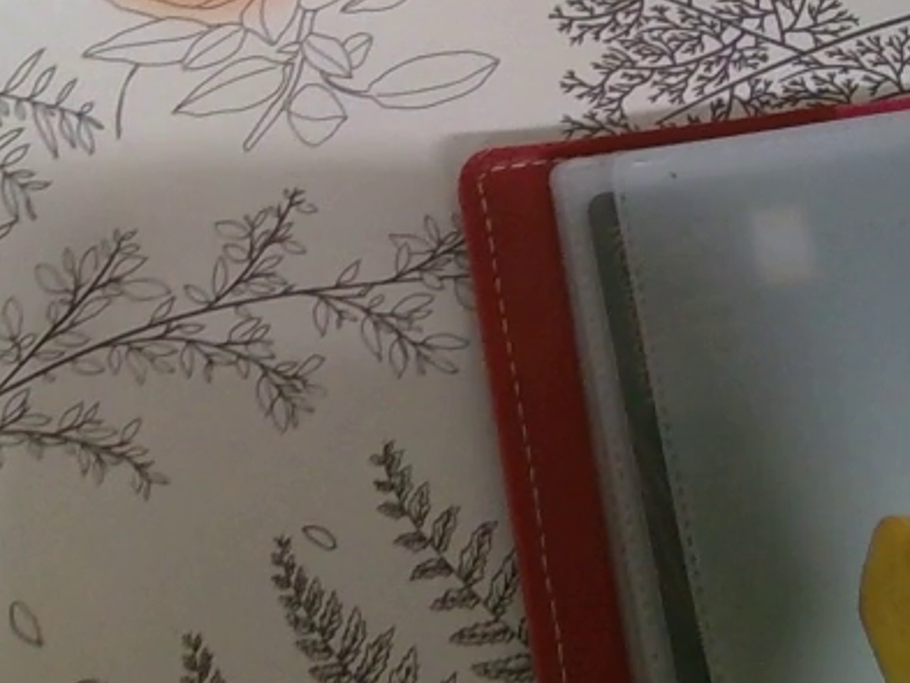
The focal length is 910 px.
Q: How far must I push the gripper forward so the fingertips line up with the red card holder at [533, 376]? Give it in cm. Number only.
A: 3.5
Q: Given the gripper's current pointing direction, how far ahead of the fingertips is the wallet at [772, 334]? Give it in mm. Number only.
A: 35
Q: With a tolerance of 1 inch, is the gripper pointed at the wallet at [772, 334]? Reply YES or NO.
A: NO
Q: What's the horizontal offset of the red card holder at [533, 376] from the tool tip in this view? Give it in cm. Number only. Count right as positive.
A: 1.6
